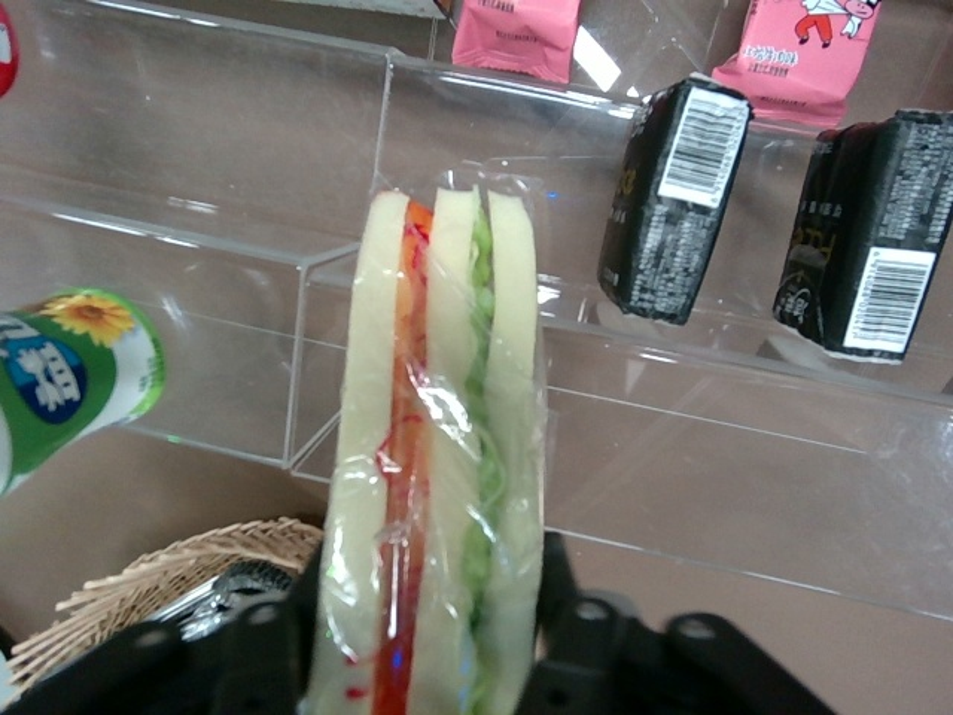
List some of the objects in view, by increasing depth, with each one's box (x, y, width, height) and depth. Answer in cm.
- green chip can: [0, 289, 165, 206], 17.0 cm
- black snack package: [599, 76, 151, 249], 17.3 cm
- black snack package: [774, 110, 179, 252], 17.4 cm
- pink snack packet: [713, 0, 167, 128], 23.1 cm
- pink snack packet: [453, 0, 128, 83], 24.3 cm
- clear acrylic display shelf: [0, 0, 953, 618], 30.8 cm
- wicker basket: [9, 518, 313, 173], 41.2 cm

